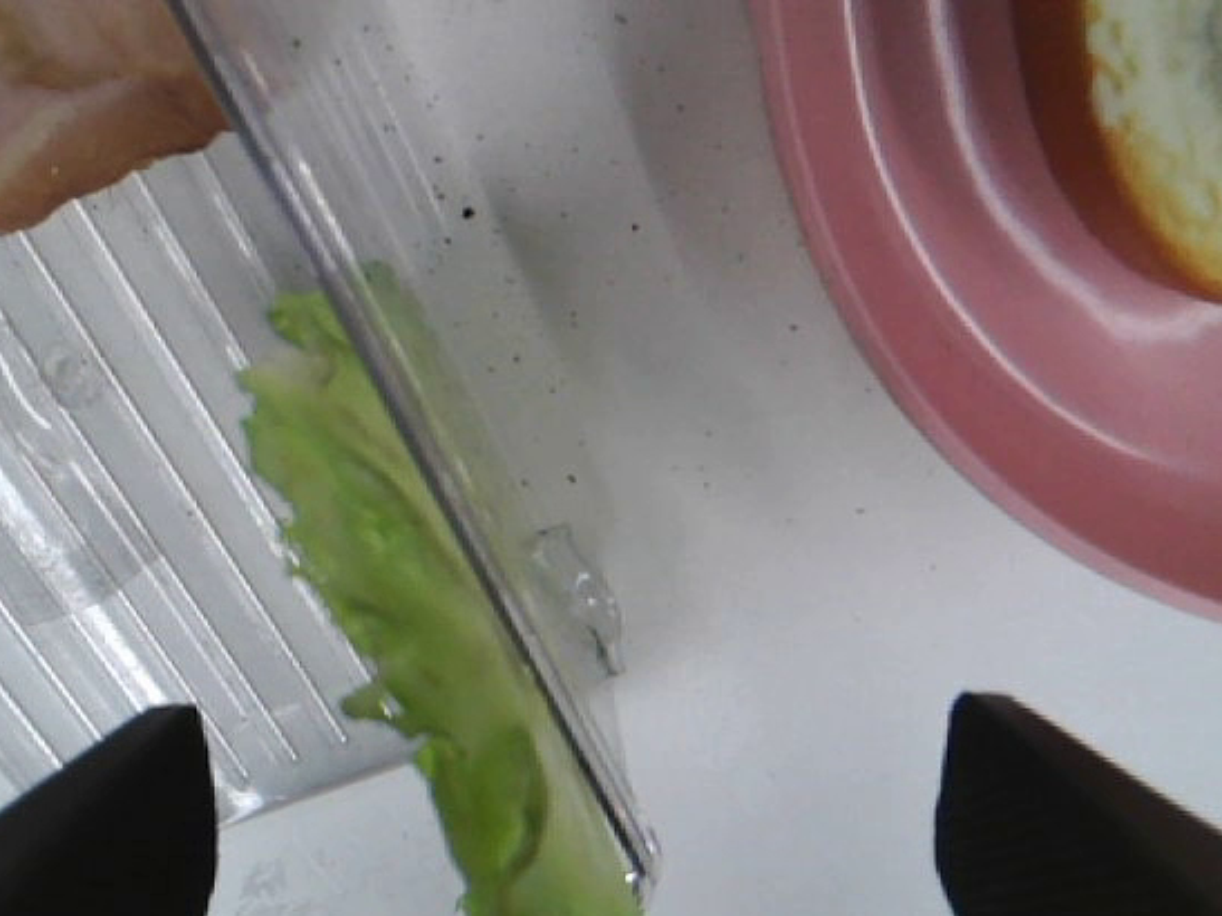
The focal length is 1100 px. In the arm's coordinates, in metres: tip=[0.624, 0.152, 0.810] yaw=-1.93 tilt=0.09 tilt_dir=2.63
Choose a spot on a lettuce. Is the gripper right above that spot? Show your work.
Lettuce: at (550, 905)
Going straight down, the gripper lands at: (574, 777)
Gap right in the image: about -0.002 m
Gap up in the image: about -0.010 m
Image right, in the arm's axes = (cos(yaw), sin(yaw)) = (cos(-1.93), sin(-1.93)) = (-0.352, -0.936)
Image up, in the arm's axes = (-sin(yaw), cos(yaw)) = (0.936, -0.352)
Move = gap right * image right + gap up * image up = -0.002 * (-0.352, -0.936) + (-0.010) * (0.936, -0.352) = (-0.009, 0.005) m
Goal = tip + move = (0.624, 0.152) + (-0.009, 0.005) = (0.615, 0.157) m
Distance to move = sqrt((-0.009)^2 + 0.005^2) = 0.010 m
Lined up (within 0.02 m)? 0.010 < 0.02, so yes
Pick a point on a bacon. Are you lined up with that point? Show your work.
Bacon: at (21, 106)
Going straight down, the gripper lands at: (574, 777)
Gap right in the image: about -0.081 m
Gap up in the image: about 0.058 m
Image right, in the arm's axes = (cos(yaw), sin(yaw)) = (cos(-1.93), sin(-1.93)) = (-0.352, -0.936)
Image up, in the arm's axes = (-sin(yaw), cos(yaw)) = (0.936, -0.352)
Move = gap right * image right + gap up * image up = -0.081 * (-0.352, -0.936) + 0.058 * (0.936, -0.352) = (0.083, 0.055) m
Goal = tip + move = (0.624, 0.152) + (0.083, 0.055) = (0.707, 0.207) m
Distance to move = sqrt(0.083^2 + 0.055^2) = 0.100 m
Lined up (within 0.02 m)? 0.100 >= 0.02, so no
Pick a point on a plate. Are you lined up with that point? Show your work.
Plate: at (1118, 407)
Going straight down, the gripper lands at: (574, 777)
Gap right in the image: about 0.085 m
Gap up in the image: about 0.018 m
Image right, in the arm's axes = (cos(yaw), sin(yaw)) = (cos(-1.93), sin(-1.93)) = (-0.352, -0.936)
Image up, in the arm's axes = (-sin(yaw), cos(yaw)) = (0.936, -0.352)
Move = gap right * image right + gap up * image up = 0.085 * (-0.352, -0.936) + 0.018 * (0.936, -0.352) = (-0.013, -0.086) m
Goal = tip + move = (0.624, 0.152) + (-0.013, -0.086) = (0.611, 0.066) m
Distance to move = sqrt((-0.013)^2 + (-0.086)^2) = 0.087 m
Lined up (within 0.02 m)? 0.087 >= 0.02, so no
